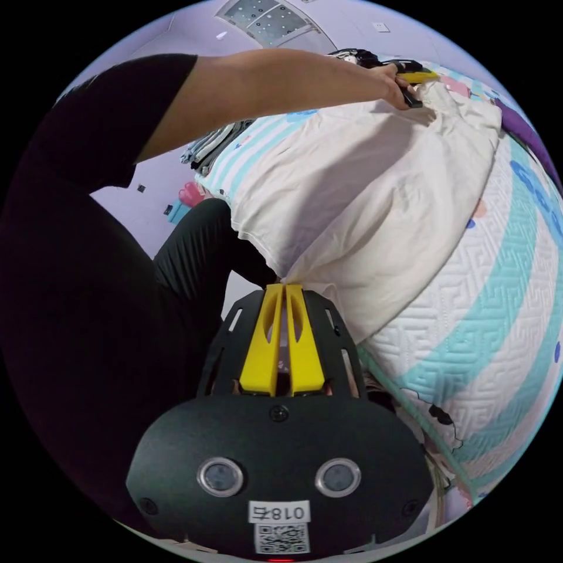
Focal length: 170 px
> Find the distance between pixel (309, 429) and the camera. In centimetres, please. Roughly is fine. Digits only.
4
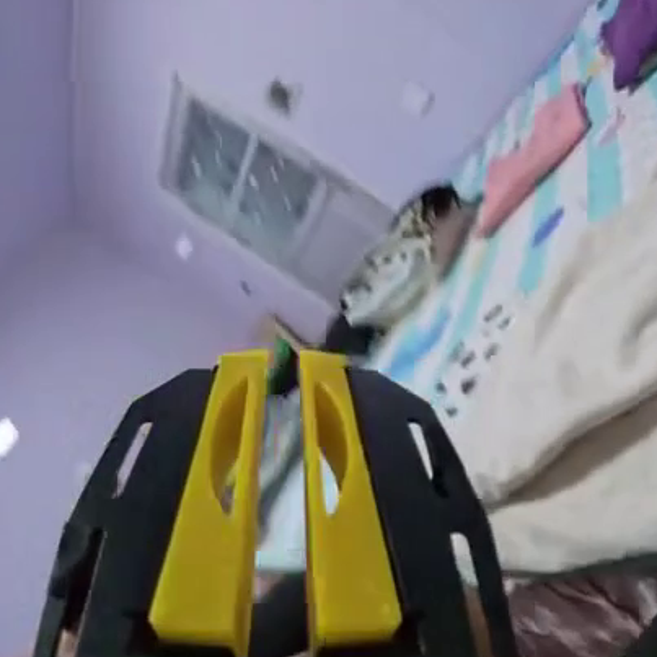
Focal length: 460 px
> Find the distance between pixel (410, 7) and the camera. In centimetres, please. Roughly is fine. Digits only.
141
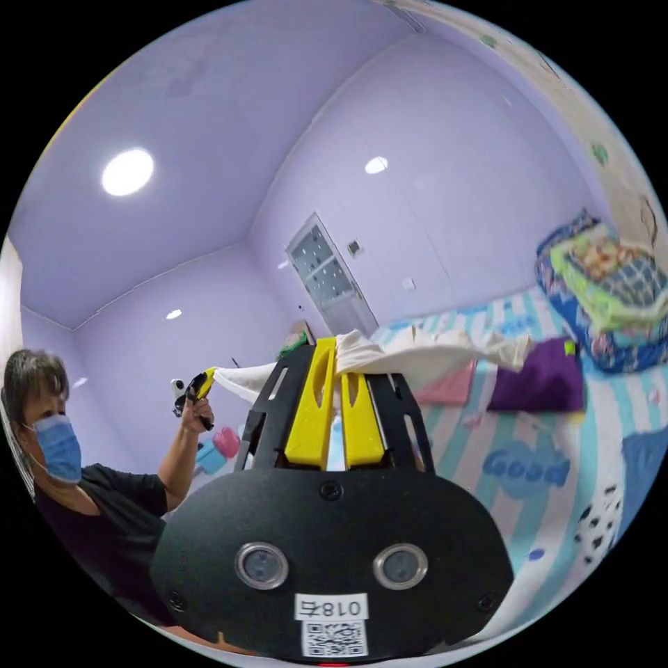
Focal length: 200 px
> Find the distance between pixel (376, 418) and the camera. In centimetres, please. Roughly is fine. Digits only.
7
